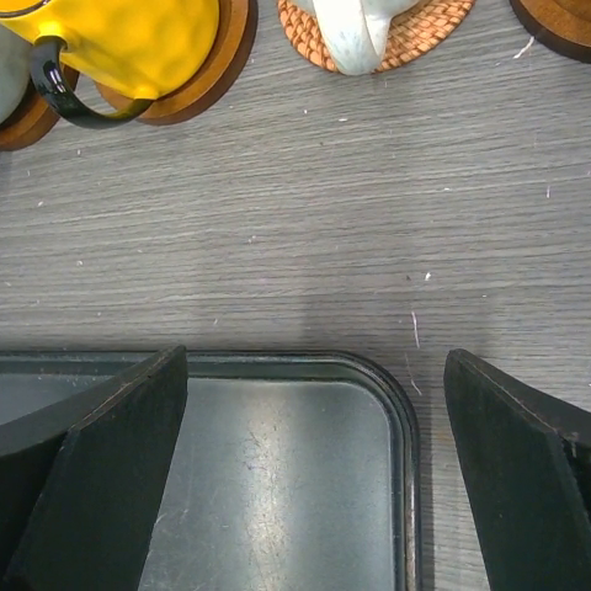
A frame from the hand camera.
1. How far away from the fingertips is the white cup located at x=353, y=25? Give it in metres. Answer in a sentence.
The distance from the fingertips to the white cup located at x=353, y=25 is 0.114 metres.
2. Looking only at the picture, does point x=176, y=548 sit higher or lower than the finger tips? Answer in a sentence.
Point x=176, y=548 is lower in the picture.
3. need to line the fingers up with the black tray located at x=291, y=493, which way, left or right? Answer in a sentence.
The lateral correction needed for the black tray located at x=291, y=493 is to the left.
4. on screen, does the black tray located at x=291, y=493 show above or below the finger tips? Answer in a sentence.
The black tray located at x=291, y=493 appears below the finger tips in the shot.
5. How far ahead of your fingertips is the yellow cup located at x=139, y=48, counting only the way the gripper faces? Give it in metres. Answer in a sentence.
The along-axis distance from the fingertips to the yellow cup located at x=139, y=48 works out to 0.154 metres.
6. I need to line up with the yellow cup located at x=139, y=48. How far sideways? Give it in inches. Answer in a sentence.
The lateral shift required before the jaws line up with the yellow cup located at x=139, y=48 is 3.3 inches to the left.
